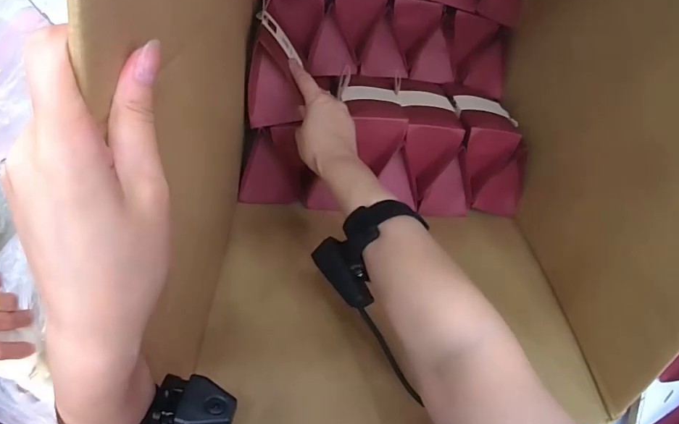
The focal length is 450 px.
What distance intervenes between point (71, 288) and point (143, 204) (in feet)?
0.145

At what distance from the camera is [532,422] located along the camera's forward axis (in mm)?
234

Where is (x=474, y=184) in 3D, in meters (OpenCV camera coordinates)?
(0.191, -0.033, 0.610)

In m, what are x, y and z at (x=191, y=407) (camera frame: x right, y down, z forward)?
(-0.073, 0.109, 0.214)

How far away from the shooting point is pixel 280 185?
60.0 centimetres

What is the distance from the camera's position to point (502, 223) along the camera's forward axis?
62.9 centimetres

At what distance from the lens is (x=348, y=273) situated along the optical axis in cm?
39.7

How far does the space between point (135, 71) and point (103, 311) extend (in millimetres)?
96

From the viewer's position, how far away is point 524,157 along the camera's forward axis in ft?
2.005

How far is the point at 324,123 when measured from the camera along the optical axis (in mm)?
451

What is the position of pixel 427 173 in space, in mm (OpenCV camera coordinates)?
(121, -50, 600)

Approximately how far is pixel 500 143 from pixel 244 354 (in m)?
0.413

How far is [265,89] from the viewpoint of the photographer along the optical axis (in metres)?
0.507

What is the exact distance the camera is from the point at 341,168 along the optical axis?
41.0 centimetres

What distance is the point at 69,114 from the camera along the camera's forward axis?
125 millimetres
